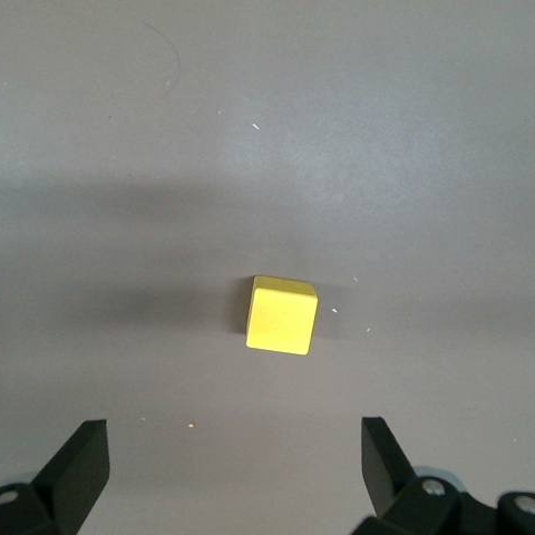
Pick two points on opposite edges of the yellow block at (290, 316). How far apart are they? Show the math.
True size: about 5.2 cm
Endpoints: (249, 310), (315, 321)
Size in the image = sqrt((315 - 249)^2 + (321 - 310)^2) = 67 px
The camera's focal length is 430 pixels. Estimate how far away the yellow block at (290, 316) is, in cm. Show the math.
Depth = focal length * true size / size in the image = 430 * 5.2 / 67 = 33.4 cm
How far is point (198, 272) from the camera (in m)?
0.37
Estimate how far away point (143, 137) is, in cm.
34.9
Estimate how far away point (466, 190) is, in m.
0.36
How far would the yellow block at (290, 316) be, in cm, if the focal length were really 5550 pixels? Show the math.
Depth = focal length * true size / size in the image = 5550 * 5.2 / 67 = 430.7 cm
